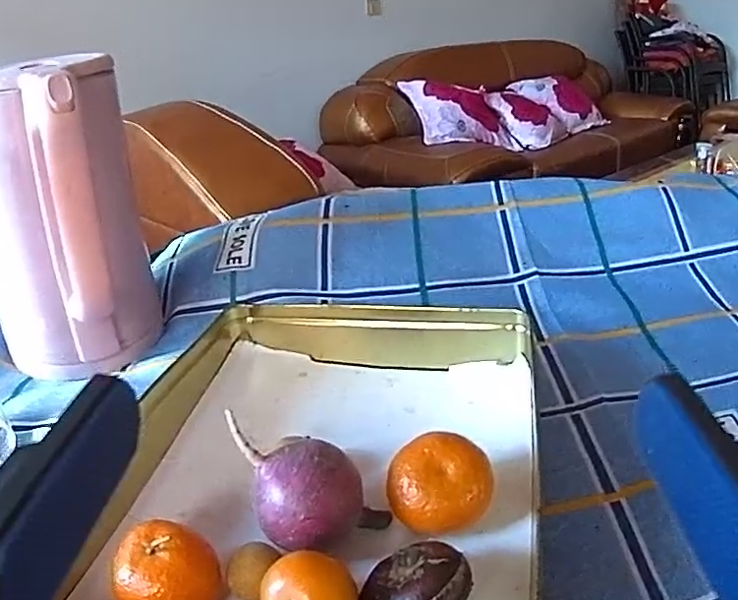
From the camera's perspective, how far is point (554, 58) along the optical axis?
10.761ft

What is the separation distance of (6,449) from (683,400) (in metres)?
0.383

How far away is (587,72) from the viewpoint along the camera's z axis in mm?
3432

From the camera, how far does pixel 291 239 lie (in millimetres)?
511

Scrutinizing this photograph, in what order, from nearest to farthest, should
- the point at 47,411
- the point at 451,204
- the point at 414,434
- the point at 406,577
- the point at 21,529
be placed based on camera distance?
the point at 21,529 → the point at 406,577 → the point at 414,434 → the point at 47,411 → the point at 451,204

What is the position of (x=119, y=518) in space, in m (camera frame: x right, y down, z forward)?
(-0.123, 0.113, 0.269)

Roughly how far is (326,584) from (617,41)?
459.5 centimetres

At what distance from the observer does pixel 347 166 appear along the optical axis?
2.569 metres

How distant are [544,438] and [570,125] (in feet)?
9.272

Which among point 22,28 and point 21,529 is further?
point 22,28

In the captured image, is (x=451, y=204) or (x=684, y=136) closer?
(x=451, y=204)

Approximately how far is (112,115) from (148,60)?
2188mm

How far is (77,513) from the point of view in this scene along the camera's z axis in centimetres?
8.3

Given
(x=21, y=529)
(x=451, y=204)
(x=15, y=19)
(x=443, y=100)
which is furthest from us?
(x=443, y=100)

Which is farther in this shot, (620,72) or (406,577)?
(620,72)

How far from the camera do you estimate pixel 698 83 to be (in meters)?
3.401

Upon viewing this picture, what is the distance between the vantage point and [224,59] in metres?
2.465

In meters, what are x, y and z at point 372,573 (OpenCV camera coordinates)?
(0.001, 0.108, 0.218)

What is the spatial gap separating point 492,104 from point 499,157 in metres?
0.424

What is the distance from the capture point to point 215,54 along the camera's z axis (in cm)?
243.2

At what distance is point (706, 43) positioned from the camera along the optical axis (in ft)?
11.125

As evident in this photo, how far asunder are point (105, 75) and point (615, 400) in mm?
408

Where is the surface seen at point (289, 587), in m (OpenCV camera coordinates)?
(-0.029, 0.105, 0.199)
